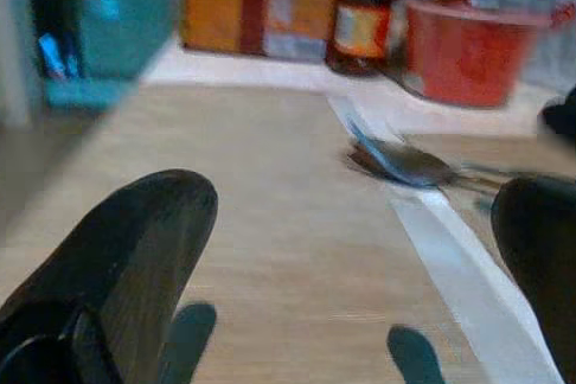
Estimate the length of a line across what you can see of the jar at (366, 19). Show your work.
True size: about 5.3 cm
Endpoints: (335, 15), (388, 23)
Apparent size = sqrt((388 - 335)^2 + (23 - 15)^2) = 54 px
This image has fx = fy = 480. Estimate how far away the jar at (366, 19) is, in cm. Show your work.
Distance = focal length * true size / apparent size = 480 * 5.3 / 54 = 47.1 cm
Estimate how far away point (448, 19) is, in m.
0.396
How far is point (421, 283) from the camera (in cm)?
19.8
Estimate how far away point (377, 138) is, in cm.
34.6
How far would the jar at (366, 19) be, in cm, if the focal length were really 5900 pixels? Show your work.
Distance = focal length * true size / apparent size = 5900 * 5.3 / 54 = 579.1 cm
